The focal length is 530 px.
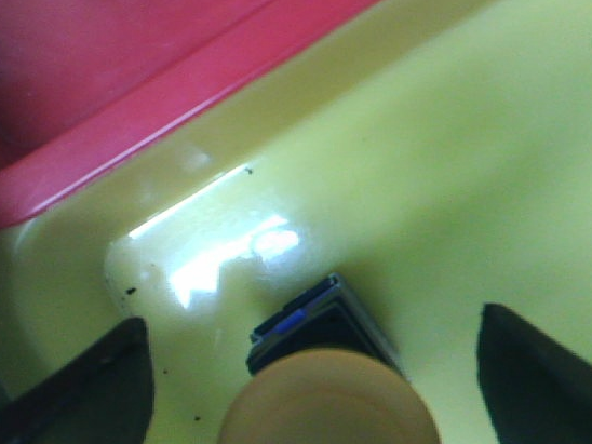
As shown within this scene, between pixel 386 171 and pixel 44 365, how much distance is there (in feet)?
0.346

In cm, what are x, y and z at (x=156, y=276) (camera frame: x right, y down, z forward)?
(-4.3, 1.7, 16.7)

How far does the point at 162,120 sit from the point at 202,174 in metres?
0.030

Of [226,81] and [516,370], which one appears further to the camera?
[226,81]

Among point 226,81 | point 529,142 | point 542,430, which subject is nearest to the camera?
point 542,430

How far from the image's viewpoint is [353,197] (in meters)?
0.162

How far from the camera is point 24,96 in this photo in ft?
0.546

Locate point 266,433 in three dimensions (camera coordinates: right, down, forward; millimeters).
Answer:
(-5, 34, 88)

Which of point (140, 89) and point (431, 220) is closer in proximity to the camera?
point (140, 89)

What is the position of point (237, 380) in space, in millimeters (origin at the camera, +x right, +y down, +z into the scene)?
(-18, 49, 167)

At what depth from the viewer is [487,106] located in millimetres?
158

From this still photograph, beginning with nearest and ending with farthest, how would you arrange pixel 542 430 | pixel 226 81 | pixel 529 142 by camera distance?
pixel 542 430 < pixel 226 81 < pixel 529 142

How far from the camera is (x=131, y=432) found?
0.104 metres

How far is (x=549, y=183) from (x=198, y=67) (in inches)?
4.20

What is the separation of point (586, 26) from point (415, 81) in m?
0.052

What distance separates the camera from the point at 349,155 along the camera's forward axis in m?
0.162

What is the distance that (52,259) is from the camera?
0.146 meters

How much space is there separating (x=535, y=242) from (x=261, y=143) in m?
0.087

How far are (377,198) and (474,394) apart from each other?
0.217ft

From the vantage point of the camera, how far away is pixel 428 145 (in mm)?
160

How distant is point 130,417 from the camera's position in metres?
0.103

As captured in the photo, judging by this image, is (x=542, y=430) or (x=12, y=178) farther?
(x=12, y=178)

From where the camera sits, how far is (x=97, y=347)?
9.9 cm
